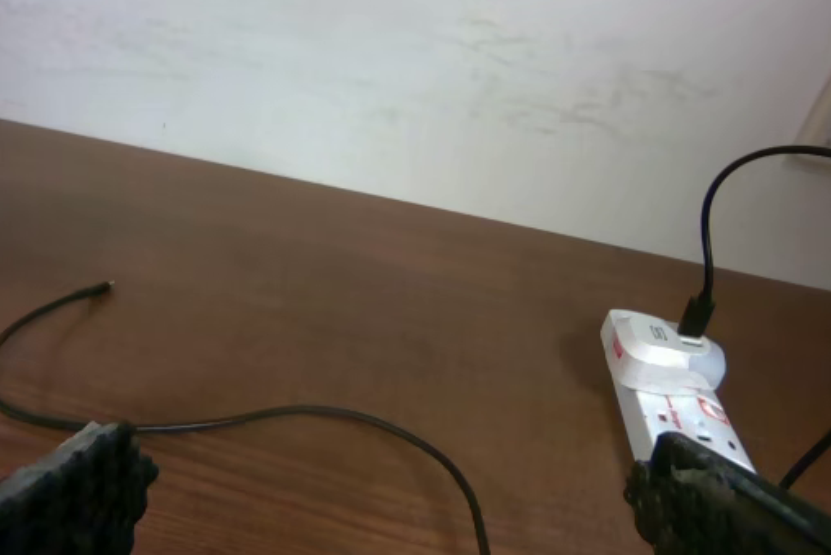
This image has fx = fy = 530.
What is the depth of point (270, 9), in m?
0.557
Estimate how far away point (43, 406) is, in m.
0.297
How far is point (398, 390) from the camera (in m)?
0.354
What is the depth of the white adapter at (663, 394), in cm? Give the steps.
Physical size: about 6.5 cm
Edges: (620, 406), (720, 380)
Apparent size = sqrt((720 - 620)^2 + (406 - 380)^2) = 103 px
Distance = focal length * physical size / apparent size = 530 * 6.5 / 103 = 33.4 cm
